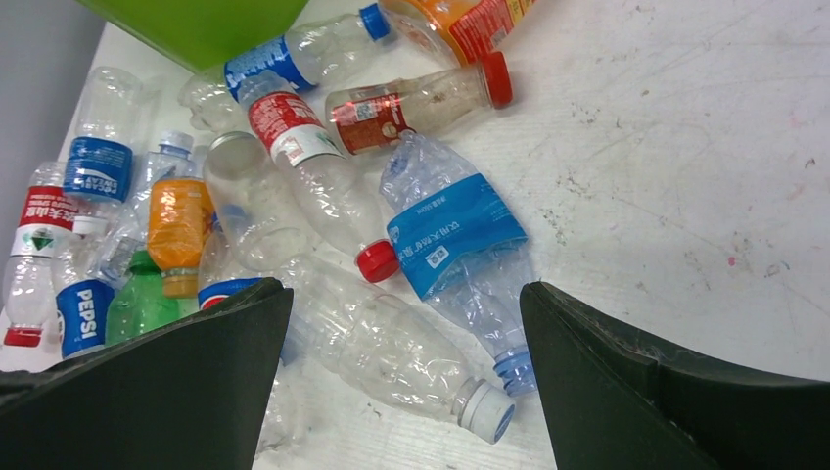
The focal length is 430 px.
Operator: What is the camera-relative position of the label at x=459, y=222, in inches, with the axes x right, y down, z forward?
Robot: 1.4, -0.3, 12.2
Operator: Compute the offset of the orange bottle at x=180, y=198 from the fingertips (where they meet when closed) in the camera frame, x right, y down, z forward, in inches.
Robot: -8.8, -2.1, 10.4
